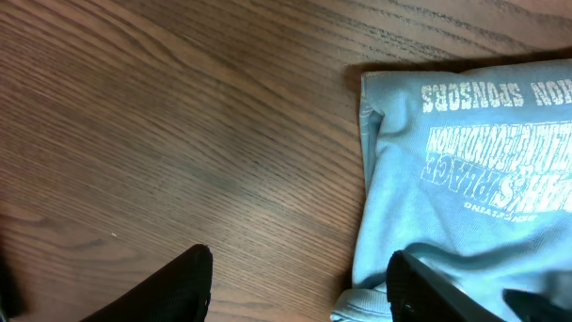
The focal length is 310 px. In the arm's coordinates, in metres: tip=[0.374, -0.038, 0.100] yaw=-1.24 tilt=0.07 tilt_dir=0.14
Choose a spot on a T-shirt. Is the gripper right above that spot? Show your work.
T-shirt: pixel (482, 136)
Going straight down, the gripper lands at: (298, 143)
Gap right in the image ≈ 0.086 m
Gap up in the image ≈ 0.021 m
Image right, in the arm's axes = (cos(yaw), sin(yaw)) = (cos(-1.24), sin(-1.24)) = (0.325, -0.946)
Image up, in the arm's axes = (-sin(yaw), cos(yaw)) = (0.946, 0.325)
Move = gap right × image right + gap up × image up = 0.086 × (0.325, -0.946) + 0.021 × (0.946, 0.325) = (0.048, -0.075) m
Target = tip + move = (0.374, -0.038) + (0.048, -0.075) = (0.422, -0.113) m
Distance to move = √(0.048² + (-0.075)²) = 0.089 m
Lined up (within 0.02 m)? 0.089 ≥ 0.02, so no
